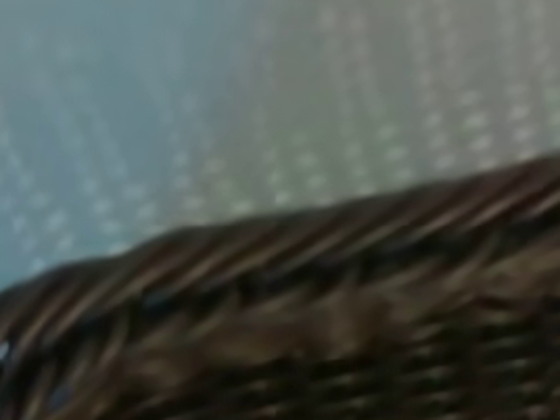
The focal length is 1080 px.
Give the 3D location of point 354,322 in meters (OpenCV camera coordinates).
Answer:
(0.019, 0.030, 0.286)

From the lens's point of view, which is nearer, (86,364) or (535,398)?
(86,364)

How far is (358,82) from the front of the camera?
0.300 meters

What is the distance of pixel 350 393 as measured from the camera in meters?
0.289

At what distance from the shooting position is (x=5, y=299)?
174 mm

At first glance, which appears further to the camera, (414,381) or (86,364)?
(414,381)

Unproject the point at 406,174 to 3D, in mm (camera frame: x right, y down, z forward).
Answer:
(34, -9, 307)

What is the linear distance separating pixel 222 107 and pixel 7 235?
0.065m

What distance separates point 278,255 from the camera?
0.184 meters

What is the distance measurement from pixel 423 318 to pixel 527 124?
0.219 feet

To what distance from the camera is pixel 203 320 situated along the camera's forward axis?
0.594 ft

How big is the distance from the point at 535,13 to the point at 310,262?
161 millimetres

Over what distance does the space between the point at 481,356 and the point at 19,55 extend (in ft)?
0.483

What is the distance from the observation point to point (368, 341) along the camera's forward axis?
289 mm

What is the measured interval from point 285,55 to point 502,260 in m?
0.112

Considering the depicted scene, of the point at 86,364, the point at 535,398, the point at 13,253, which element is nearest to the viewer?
the point at 86,364

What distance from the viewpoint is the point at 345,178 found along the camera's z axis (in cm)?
30.0

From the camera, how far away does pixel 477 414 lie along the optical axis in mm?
303

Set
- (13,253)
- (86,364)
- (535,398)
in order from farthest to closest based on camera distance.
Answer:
(535,398)
(13,253)
(86,364)

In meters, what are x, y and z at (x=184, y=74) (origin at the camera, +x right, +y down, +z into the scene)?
(-0.025, -0.035, 0.282)

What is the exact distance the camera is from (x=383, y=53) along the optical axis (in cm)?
30.3

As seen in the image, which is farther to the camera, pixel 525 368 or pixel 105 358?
pixel 525 368

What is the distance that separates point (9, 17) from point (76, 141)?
0.034m
